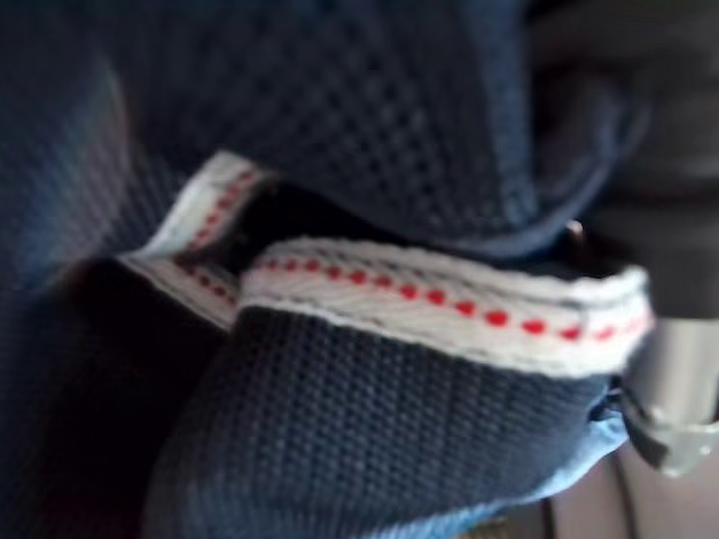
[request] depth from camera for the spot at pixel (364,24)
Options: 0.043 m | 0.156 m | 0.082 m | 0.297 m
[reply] 0.043 m
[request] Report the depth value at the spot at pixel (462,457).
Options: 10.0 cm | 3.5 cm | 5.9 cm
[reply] 5.9 cm
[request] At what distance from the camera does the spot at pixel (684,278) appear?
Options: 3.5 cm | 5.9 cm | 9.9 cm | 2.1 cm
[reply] 5.9 cm
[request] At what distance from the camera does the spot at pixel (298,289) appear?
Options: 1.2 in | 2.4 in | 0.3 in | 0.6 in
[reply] 2.4 in
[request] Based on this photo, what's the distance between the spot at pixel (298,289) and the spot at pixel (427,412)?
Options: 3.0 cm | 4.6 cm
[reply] 3.0 cm
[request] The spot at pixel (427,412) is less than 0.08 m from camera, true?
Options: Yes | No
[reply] Yes
